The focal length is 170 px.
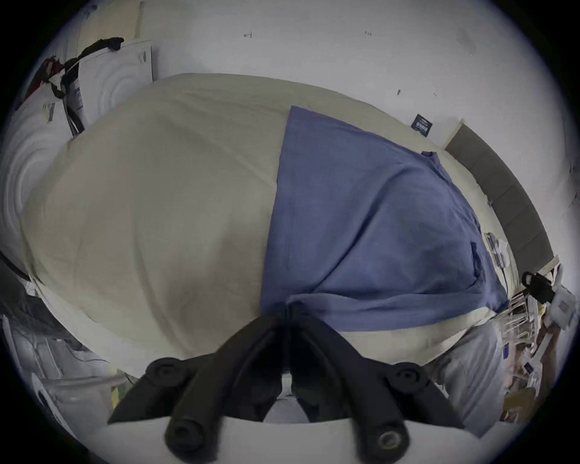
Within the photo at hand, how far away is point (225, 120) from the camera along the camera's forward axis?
0.26 metres

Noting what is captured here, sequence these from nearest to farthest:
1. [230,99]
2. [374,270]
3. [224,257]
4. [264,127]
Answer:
[224,257]
[374,270]
[264,127]
[230,99]

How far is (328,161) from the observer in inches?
9.82

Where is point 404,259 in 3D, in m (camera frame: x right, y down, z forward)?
(0.144, 0.033, 0.183)

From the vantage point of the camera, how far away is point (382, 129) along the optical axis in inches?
18.59

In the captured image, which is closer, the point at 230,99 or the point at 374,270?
the point at 374,270

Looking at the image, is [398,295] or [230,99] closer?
[398,295]

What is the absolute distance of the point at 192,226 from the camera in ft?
0.49

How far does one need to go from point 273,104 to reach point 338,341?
0.48m

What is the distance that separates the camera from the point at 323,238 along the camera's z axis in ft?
0.57

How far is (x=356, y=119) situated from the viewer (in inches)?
17.49

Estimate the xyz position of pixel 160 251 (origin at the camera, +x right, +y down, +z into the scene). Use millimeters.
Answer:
(-121, 17, 129)

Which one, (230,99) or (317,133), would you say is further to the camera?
(230,99)

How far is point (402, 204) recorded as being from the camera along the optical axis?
233 millimetres

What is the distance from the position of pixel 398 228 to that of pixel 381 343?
0.489ft

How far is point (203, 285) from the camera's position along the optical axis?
126 millimetres

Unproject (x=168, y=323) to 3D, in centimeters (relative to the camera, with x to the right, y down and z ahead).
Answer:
(-9.8, 7.3, 10.2)

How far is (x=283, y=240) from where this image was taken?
0.16 m

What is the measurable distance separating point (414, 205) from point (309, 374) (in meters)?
0.29

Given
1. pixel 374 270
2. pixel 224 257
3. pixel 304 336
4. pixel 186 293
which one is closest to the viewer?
pixel 304 336

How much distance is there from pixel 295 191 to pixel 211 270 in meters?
0.13

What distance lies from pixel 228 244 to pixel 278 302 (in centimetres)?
6.8

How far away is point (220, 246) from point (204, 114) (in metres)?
0.30
